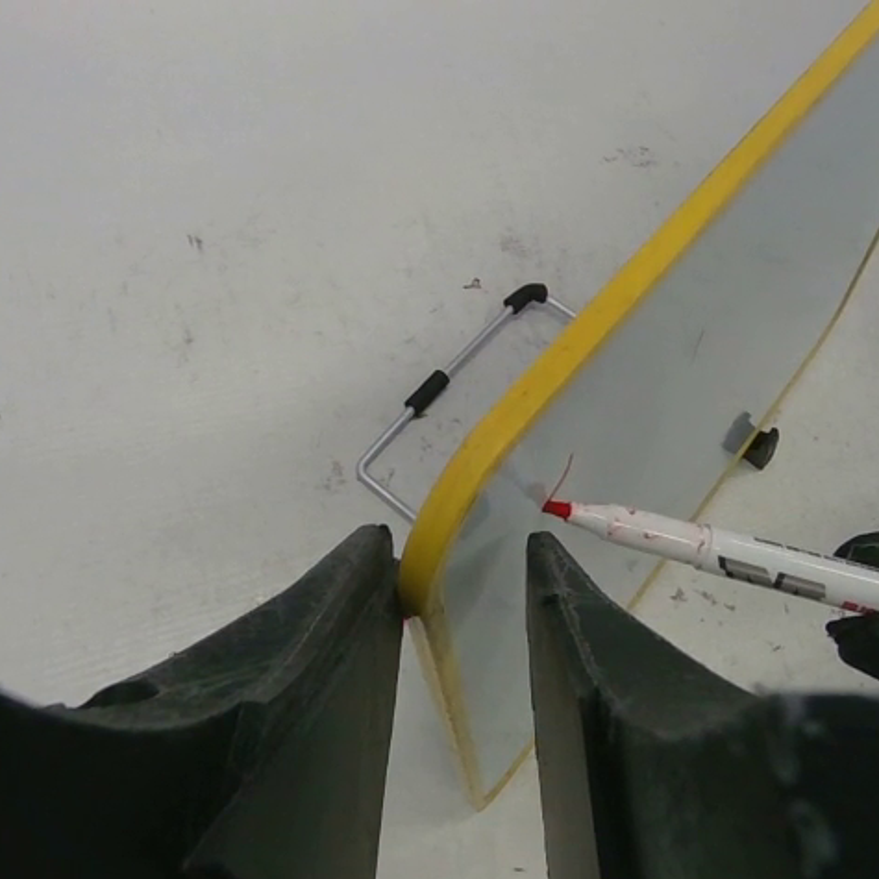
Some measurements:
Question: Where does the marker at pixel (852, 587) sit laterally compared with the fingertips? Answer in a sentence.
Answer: The sideways correction needed to align the end effector with the marker at pixel (852, 587) is 8.1 cm right.

